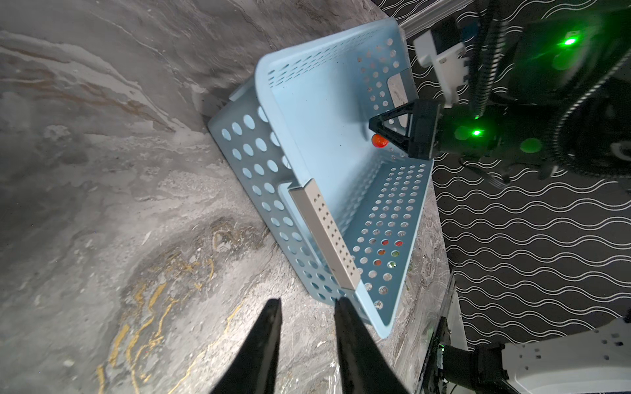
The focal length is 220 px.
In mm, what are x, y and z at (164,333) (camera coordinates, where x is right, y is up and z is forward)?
(-91, -85, 137)

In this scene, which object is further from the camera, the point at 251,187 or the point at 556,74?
the point at 556,74

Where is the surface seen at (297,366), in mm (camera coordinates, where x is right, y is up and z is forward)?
(-13, -160, 211)

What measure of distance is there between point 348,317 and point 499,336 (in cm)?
91.9

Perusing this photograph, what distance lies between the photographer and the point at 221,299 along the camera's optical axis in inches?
6.50

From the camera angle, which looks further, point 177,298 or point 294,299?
point 294,299

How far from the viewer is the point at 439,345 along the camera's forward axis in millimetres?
500

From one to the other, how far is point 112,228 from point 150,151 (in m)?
0.05

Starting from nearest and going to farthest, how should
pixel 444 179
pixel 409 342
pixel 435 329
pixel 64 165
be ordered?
pixel 64 165, pixel 409 342, pixel 435 329, pixel 444 179

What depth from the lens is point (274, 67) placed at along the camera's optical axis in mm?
124

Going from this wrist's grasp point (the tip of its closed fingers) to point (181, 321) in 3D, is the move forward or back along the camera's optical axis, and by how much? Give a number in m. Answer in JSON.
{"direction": "forward", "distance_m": 0.049}

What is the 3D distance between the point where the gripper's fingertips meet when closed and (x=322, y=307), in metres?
0.17

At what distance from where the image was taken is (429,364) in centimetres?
46.0

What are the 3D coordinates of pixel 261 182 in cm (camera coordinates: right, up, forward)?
(-3.6, 0.4, 16.2)

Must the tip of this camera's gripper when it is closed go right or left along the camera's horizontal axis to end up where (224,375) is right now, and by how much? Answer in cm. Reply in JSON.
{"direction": "left", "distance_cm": 2.4}

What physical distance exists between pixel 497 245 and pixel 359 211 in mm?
597

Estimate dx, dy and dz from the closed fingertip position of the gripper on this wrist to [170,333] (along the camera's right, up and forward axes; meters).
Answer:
(-0.089, -0.036, 0.044)

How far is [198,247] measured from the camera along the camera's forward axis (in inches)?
6.19

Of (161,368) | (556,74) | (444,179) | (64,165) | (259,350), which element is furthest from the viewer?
(444,179)

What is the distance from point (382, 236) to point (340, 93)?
0.20 meters

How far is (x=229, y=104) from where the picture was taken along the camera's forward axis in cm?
14.0

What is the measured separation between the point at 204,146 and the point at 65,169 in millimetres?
74

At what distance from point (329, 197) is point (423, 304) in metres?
0.39

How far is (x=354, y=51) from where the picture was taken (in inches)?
13.00

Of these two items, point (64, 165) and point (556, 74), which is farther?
point (556, 74)

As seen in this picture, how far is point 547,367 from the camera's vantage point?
14.30 inches

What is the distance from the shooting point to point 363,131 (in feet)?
1.18
